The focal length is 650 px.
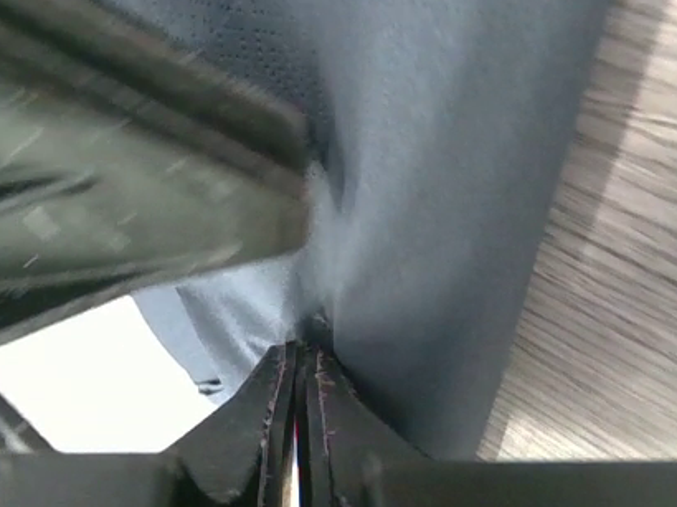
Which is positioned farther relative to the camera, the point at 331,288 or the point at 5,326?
the point at 331,288

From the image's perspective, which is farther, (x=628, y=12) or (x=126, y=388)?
(x=126, y=388)

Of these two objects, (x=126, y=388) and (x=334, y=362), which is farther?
(x=126, y=388)

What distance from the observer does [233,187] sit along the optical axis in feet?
0.311

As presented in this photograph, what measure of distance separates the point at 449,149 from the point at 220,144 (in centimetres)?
3.5

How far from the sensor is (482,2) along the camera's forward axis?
0.089m

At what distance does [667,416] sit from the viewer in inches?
3.99

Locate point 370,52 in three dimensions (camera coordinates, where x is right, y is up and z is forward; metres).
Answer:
(0.005, 0.031, 0.103)

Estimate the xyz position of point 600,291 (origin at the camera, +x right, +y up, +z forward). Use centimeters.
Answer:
(4.0, -0.6, 9.9)

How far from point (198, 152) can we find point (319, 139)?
0.034 m

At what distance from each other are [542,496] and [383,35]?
3.18 inches

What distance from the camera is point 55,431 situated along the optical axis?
0.323 m

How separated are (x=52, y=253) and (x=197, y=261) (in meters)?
0.022

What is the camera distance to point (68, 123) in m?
0.081

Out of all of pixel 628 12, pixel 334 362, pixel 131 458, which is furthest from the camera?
pixel 334 362

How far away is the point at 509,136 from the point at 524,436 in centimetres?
5.9

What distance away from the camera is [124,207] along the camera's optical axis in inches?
3.68

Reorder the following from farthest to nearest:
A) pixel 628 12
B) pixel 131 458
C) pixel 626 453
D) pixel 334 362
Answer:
pixel 334 362
pixel 626 453
pixel 628 12
pixel 131 458

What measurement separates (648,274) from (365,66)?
0.053 m

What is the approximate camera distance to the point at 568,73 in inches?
3.40

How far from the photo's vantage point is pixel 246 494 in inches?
2.67

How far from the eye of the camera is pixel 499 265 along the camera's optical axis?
105 millimetres

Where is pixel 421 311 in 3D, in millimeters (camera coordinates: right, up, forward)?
(15, -10, 115)
